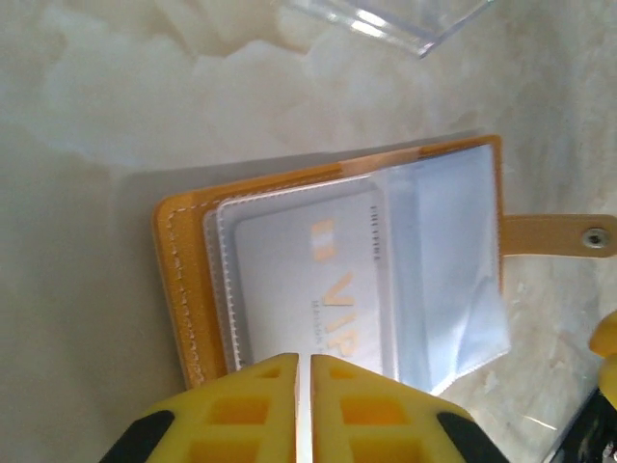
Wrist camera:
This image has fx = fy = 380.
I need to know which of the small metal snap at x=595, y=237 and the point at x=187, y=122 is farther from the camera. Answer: Probably the small metal snap at x=595, y=237.
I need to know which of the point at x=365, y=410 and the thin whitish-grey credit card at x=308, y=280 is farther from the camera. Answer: Probably the thin whitish-grey credit card at x=308, y=280.
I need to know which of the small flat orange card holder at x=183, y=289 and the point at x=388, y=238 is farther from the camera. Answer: Probably the point at x=388, y=238.
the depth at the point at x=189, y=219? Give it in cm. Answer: Looks like 8.7 cm.
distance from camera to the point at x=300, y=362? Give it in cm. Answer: About 8.6 cm from the camera.
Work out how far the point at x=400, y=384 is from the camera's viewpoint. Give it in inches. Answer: Around 2.9 in.
